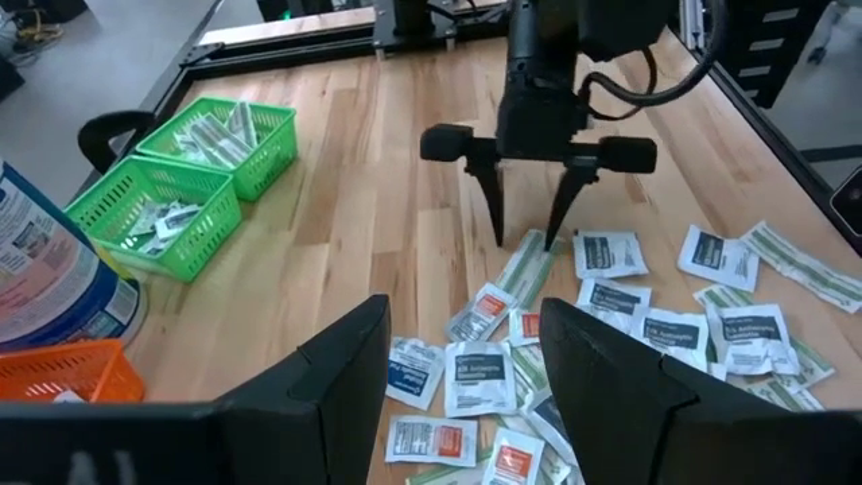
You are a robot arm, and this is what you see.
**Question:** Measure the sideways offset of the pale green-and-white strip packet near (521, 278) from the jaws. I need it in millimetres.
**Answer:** For the pale green-and-white strip packet near (521, 278): 65 millimetres to the right.

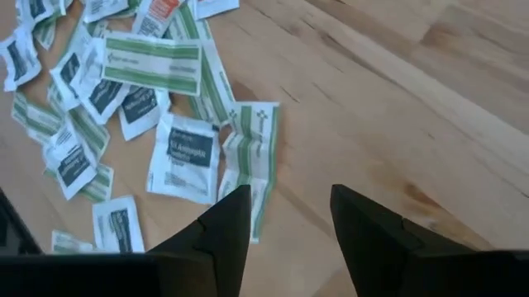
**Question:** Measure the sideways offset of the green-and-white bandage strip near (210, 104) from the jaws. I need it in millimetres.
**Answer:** For the green-and-white bandage strip near (210, 104): 47 millimetres to the left.

